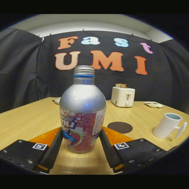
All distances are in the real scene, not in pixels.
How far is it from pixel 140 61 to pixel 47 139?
1.100m

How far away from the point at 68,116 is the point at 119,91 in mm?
471

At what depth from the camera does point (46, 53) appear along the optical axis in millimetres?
802

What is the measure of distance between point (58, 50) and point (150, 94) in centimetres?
122.3

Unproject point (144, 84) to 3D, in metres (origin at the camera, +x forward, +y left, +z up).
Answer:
(0.851, -0.553, 0.151)

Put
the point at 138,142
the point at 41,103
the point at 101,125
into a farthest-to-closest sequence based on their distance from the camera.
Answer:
the point at 41,103 → the point at 101,125 → the point at 138,142

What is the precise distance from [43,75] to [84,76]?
0.936m

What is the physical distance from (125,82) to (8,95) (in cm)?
110.7

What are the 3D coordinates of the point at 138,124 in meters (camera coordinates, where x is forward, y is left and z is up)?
(0.276, -0.170, -0.132)

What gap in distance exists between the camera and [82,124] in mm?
97

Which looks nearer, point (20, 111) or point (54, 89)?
point (20, 111)

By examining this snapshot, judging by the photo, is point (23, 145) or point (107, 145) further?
point (107, 145)

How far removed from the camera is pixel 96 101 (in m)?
0.100

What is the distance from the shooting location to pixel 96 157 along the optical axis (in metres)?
0.112

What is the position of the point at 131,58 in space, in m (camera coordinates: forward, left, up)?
(0.802, -0.422, 0.506)

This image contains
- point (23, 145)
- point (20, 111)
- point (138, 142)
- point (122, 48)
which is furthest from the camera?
point (122, 48)

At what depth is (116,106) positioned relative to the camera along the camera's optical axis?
1.799 ft

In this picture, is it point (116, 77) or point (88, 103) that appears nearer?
point (88, 103)

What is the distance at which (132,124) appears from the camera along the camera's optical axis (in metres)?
0.270

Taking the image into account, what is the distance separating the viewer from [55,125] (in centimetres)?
23.5

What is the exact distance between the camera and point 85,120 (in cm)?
9.6

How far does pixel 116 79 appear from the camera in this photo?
82.9 cm
